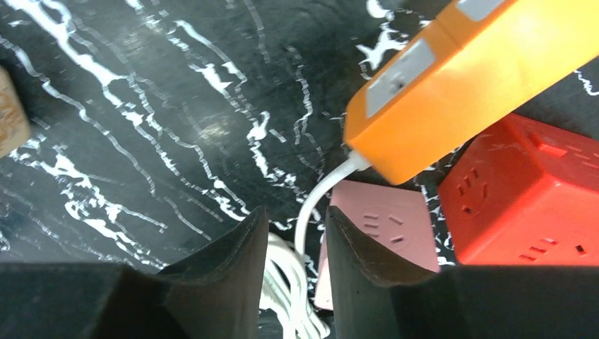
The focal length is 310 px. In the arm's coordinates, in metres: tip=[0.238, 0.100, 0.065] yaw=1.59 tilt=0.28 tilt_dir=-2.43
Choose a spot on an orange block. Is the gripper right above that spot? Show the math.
Orange block: pixel (498, 47)
Going straight down, the gripper lands at: (311, 151)
Gap right in the image ≈ 0.065 m
Gap up in the image ≈ 0.079 m
Image right, in the arm's axes = (cos(yaw), sin(yaw)) = (cos(1.59), sin(1.59)) = (-0.019, 1.000)
Image up, in the arm's axes = (-sin(yaw), cos(yaw)) = (-1.000, -0.019)
Move = gap right * image right + gap up * image up = 0.065 * (-0.019, 1.000) + 0.079 * (-1.000, -0.019) = (-0.080, 0.063) m
Goal = tip + move = (0.238, 0.100) + (-0.080, 0.063) = (0.158, 0.163) m
Length of the move = sqrt((-0.080)^2 + 0.063^2) = 0.102 m
Lined up (within 0.02 m)? 0.102 >= 0.02, so no
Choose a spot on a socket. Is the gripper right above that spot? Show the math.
Socket: pixel (386, 210)
Going straight down, the gripper lands at: (311, 151)
Gap right in the image ≈ 0.048 m
Gap up in the image ≈ -0.019 m
Image right, in the arm's axes = (cos(yaw), sin(yaw)) = (cos(1.59), sin(1.59)) = (-0.019, 1.000)
Image up, in the arm's axes = (-sin(yaw), cos(yaw)) = (-1.000, -0.019)
Move = gap right * image right + gap up * image up = 0.048 * (-0.019, 1.000) + (-0.019) * (-1.000, -0.019) = (0.018, 0.048) m
Goal = tip + move = (0.238, 0.100) + (0.018, 0.048) = (0.256, 0.148) m
Length of the move = sqrt(0.018^2 + 0.048^2) = 0.051 m
Lined up (within 0.02 m)? 0.051 >= 0.02, so no
